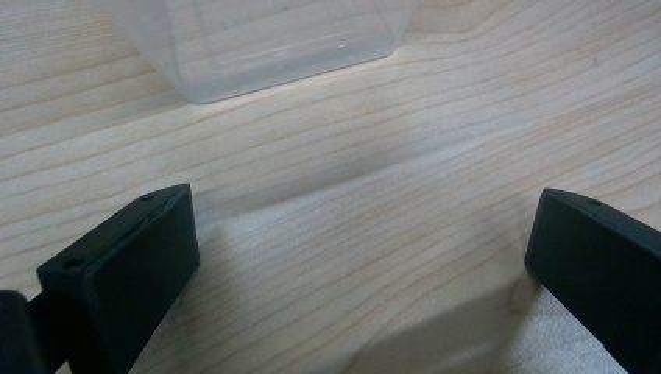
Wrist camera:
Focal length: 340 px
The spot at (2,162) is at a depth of 11.2 cm.
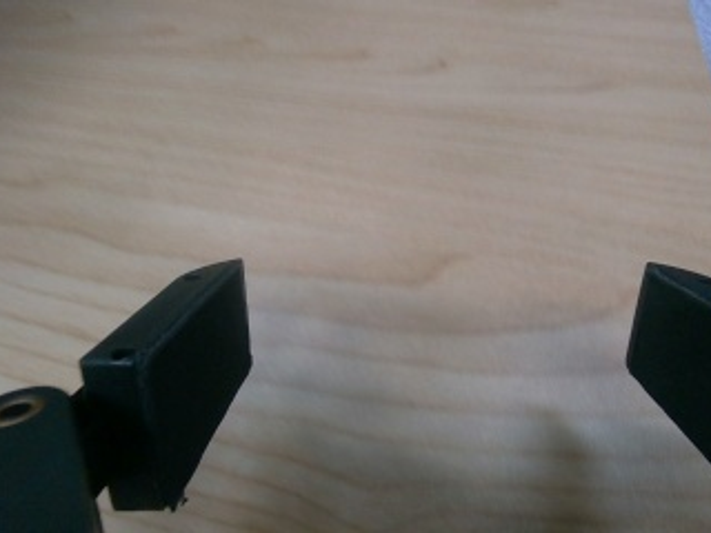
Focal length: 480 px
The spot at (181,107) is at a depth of 18.5 cm.
